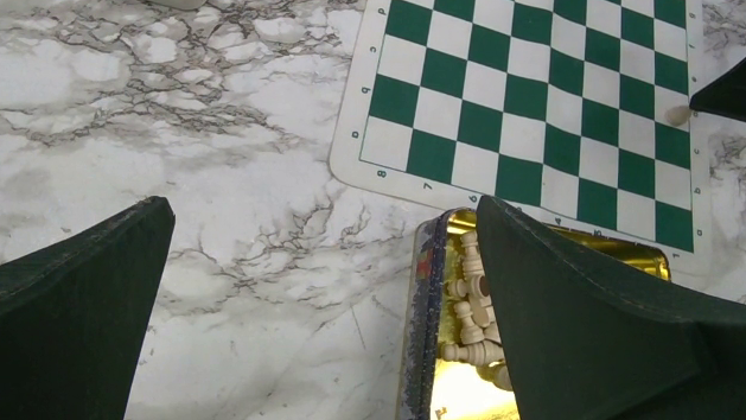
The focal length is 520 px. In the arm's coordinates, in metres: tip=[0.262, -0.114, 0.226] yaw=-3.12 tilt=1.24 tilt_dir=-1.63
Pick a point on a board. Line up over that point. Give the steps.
Board: at (529, 38)
Spot straight below the gripper: (264, 279)
Error right in the picture ≈ 0.221 m
Error up in the picture ≈ 0.209 m
Picture right, in the arm's axes = (cos(yaw), sin(yaw)) = (cos(-3.12), sin(-3.12)) = (-1.000, -0.022)
Picture up, in the arm's axes = (-sin(yaw), cos(yaw)) = (0.022, -1.000)
Move = error right * picture right + error up * picture up = 0.221 * (-1.000, -0.022) + 0.209 * (0.022, -1.000) = (-0.216, -0.214) m
Target = tip + move = (0.262, -0.114) + (-0.216, -0.214) = (0.046, -0.328) m
Length of the move = sqrt((-0.216)^2 + (-0.214)^2) = 0.304 m
Lined up before moving (within 0.02 m)? 0.304 >= 0.02, so no
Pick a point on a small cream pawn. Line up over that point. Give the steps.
Small cream pawn: at (470, 335)
Spot straight below the gripper: (264, 279)
Error right in the picture ≈ 0.137 m
Error up in the picture ≈ -0.035 m
Picture right, in the arm's axes = (cos(yaw), sin(yaw)) = (cos(-3.12), sin(-3.12)) = (-1.000, -0.022)
Picture up, in the arm's axes = (-sin(yaw), cos(yaw)) = (0.022, -1.000)
Move = error right * picture right + error up * picture up = 0.137 * (-1.000, -0.022) + (-0.035) * (0.022, -1.000) = (-0.138, 0.032) m
Target = tip + move = (0.262, -0.114) + (-0.138, 0.032) = (0.124, -0.082) m
Length of the move = sqrt((-0.138)^2 + 0.032^2) = 0.142 m
Lined up before moving (within 0.02 m)? 0.142 >= 0.02, so no
